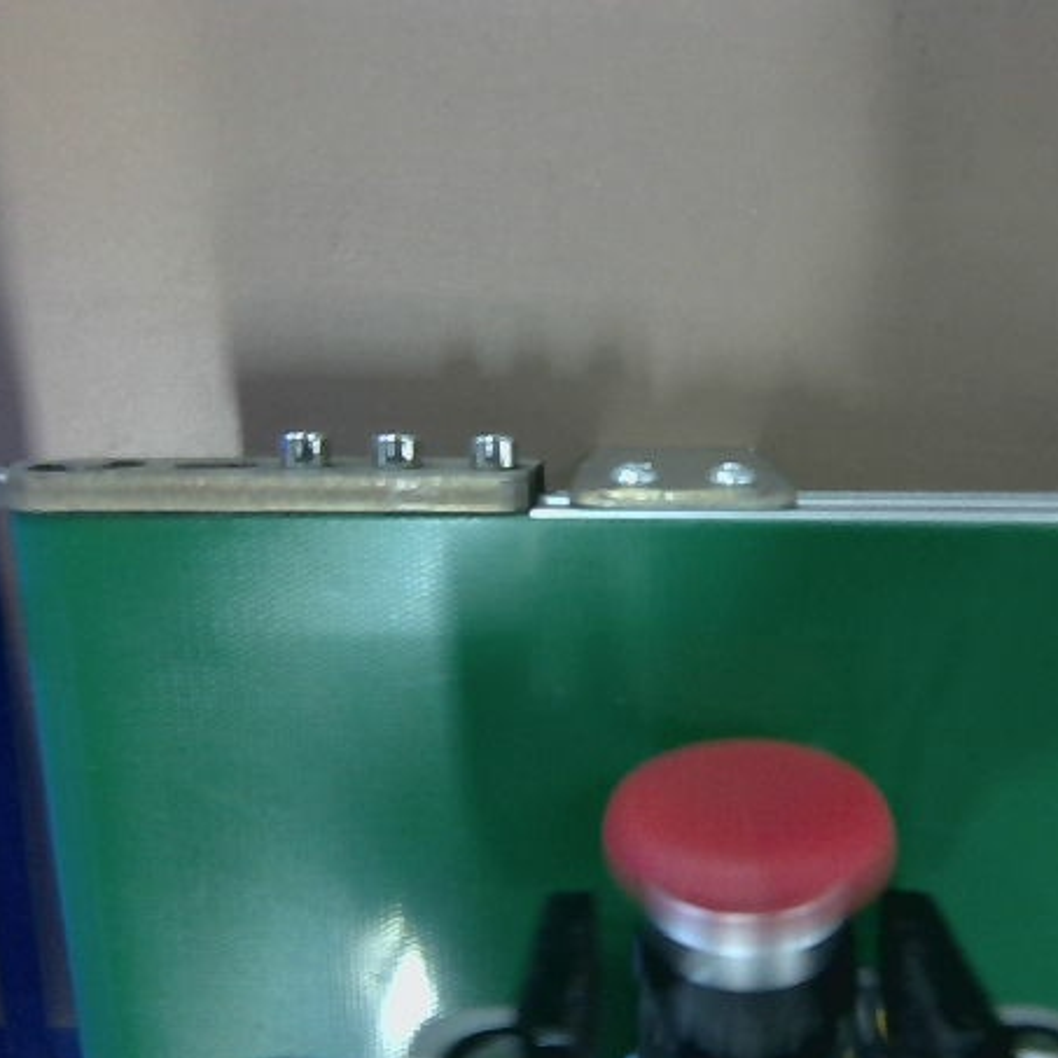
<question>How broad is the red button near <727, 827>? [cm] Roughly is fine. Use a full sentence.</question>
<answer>To grasp the red button near <727, 827>, the gripper must open about 4 centimetres.</answer>
